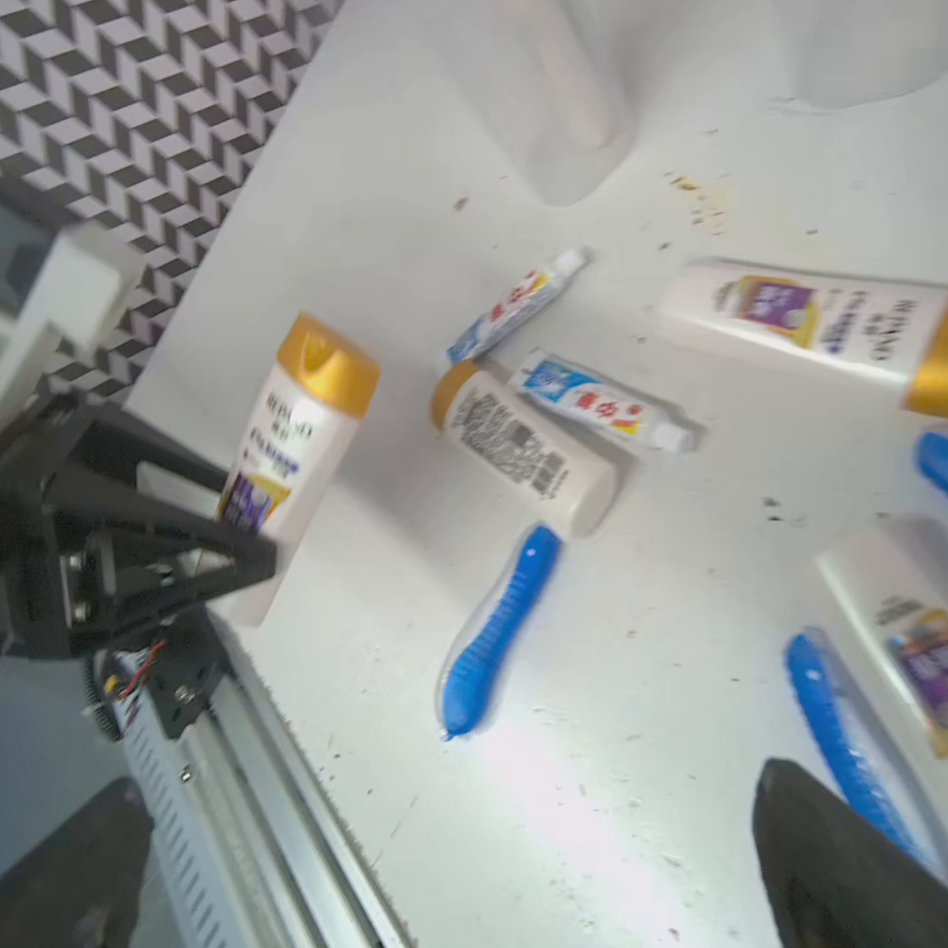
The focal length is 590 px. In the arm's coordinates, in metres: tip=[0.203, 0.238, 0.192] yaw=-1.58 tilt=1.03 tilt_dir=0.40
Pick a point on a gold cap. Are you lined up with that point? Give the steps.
Gold cap: pixel (947, 385)
Where the gripper would land if lowered vertically: (677, 786)
Gap right in the picture ≈ 0.112 m
Gap up in the picture ≈ 0.116 m
Picture right, in the arm's axes = (cos(yaw), sin(yaw)) = (cos(-1.58), sin(-1.58)) = (-0.009, -1.000)
Picture up, in the arm's axes = (-sin(yaw), cos(yaw)) = (1.000, -0.009)
Move = gap right * picture right + gap up * picture up = 0.112 * (-0.009, -1.000) + 0.116 * (1.000, -0.009) = (0.115, -0.113) m
New position = tip + move = (0.203, 0.238) + (0.115, -0.113) = (0.318, 0.125) m
Distance to move = sqrt(0.115^2 + (-0.113)^2) = 0.161 m
Lined up (within 0.02 m)? 0.161 >= 0.02, so no
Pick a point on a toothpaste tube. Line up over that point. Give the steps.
Toothpaste tube: pixel (550, 381)
Where the gripper would land if lowered vertically: (677, 786)
Gap right in the picture ≈ -0.030 m
Gap up in the picture ≈ 0.175 m
Picture right, in the arm's axes = (cos(yaw), sin(yaw)) = (cos(-1.58), sin(-1.58)) = (-0.009, -1.000)
Picture up, in the arm's axes = (-sin(yaw), cos(yaw)) = (1.000, -0.009)
Move = gap right * picture right + gap up * picture up = -0.030 * (-0.009, -1.000) + 0.175 * (1.000, -0.009) = (0.175, 0.028) m
New position = tip + move = (0.203, 0.238) + (0.175, 0.028) = (0.378, 0.266) m
Distance to move = sqrt(0.175^2 + 0.028^2) = 0.177 m
Lined up before moving (within 0.02 m)? 0.177 >= 0.02, so no
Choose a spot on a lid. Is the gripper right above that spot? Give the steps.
Lid: pixel (467, 370)
Where the gripper would land if lowered vertically: (677, 786)
Gap right in the picture ≈ -0.075 m
Gap up in the picture ≈ 0.195 m
Picture right, in the arm's axes = (cos(yaw), sin(yaw)) = (cos(-1.58), sin(-1.58)) = (-0.009, -1.000)
Picture up, in the arm's axes = (-sin(yaw), cos(yaw)) = (1.000, -0.009)
Move = gap right * picture right + gap up * picture up = -0.075 * (-0.009, -1.000) + 0.195 * (1.000, -0.009) = (0.196, 0.073) m
New position = tip + move = (0.203, 0.238) + (0.196, 0.073) = (0.399, 0.311) m
Distance to move = sqrt(0.196^2 + 0.073^2) = 0.209 m
Lined up (within 0.02 m)? 0.209 >= 0.02, so no
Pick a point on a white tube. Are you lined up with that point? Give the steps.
White tube: pixel (917, 341)
Where the gripper would land if lowered vertically: (677, 786)
Gap right in the picture ≈ 0.109 m
Gap up in the picture ≈ 0.133 m
Picture right, in the arm's axes = (cos(yaw), sin(yaw)) = (cos(-1.58), sin(-1.58)) = (-0.009, -1.000)
Picture up, in the arm's axes = (-sin(yaw), cos(yaw)) = (1.000, -0.009)
Move = gap right * picture right + gap up * picture up = 0.109 * (-0.009, -1.000) + 0.133 * (1.000, -0.009) = (0.132, -0.110) m
New position = tip + move = (0.203, 0.238) + (0.132, -0.110) = (0.335, 0.128) m
Distance to move = sqrt(0.132^2 + (-0.110)^2) = 0.172 m
Lined up (within 0.02 m)? 0.172 >= 0.02, so no
